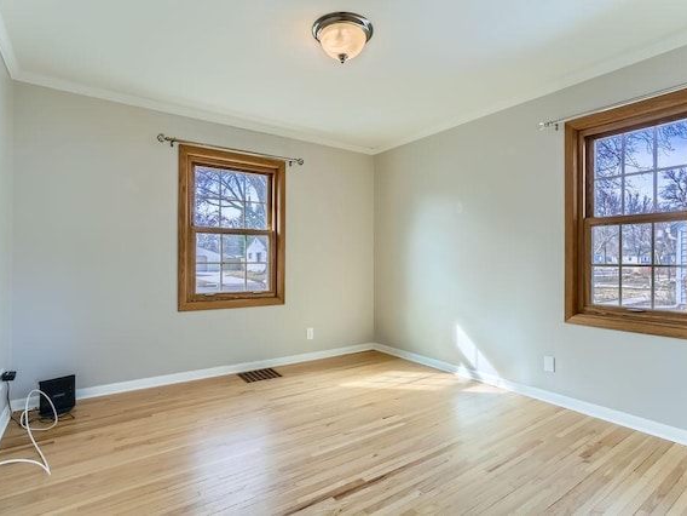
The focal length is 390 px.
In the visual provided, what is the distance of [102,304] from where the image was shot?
10.6 ft

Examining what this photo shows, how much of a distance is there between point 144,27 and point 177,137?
130cm

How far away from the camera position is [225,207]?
3910 mm

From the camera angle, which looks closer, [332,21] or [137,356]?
[332,21]

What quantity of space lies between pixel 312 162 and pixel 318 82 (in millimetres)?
1391

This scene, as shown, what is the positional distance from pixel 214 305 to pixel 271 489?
2.16 meters

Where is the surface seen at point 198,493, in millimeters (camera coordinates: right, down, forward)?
(-709, 1152, 1897)

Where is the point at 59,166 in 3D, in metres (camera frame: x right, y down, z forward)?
(-2.25, -0.72, 3.06)

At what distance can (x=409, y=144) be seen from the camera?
4.41 metres

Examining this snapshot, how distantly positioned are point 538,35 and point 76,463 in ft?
12.2

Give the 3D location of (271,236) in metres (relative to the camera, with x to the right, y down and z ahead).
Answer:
(-0.78, -0.23, 4.19)

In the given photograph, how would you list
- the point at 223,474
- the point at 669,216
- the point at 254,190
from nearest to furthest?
the point at 223,474
the point at 669,216
the point at 254,190

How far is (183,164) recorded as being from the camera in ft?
11.8

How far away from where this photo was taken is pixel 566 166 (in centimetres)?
299

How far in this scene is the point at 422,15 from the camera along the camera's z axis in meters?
2.21

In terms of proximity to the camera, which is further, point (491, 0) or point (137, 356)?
point (137, 356)

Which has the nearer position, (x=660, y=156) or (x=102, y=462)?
(x=102, y=462)

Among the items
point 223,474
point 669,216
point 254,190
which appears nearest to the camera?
point 223,474

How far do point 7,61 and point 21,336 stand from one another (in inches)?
77.1

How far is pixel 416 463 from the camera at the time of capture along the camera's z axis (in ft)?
7.16

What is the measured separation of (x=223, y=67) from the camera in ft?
9.24

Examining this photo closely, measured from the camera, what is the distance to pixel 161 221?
11.5 feet

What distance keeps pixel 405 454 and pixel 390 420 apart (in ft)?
1.57
